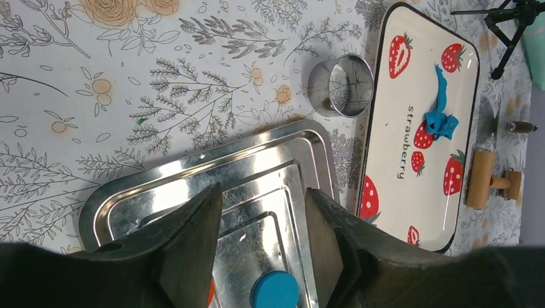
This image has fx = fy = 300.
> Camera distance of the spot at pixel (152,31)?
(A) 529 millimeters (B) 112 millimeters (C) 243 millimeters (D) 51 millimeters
(C)
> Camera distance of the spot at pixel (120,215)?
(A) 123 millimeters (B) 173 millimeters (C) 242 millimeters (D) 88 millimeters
(C)
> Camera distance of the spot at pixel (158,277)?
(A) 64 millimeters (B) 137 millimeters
(A)
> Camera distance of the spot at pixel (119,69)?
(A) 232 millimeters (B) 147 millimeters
(A)
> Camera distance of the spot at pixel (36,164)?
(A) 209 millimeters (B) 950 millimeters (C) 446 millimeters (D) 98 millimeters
(A)
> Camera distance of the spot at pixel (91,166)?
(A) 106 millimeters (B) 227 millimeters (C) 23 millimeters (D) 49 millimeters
(B)
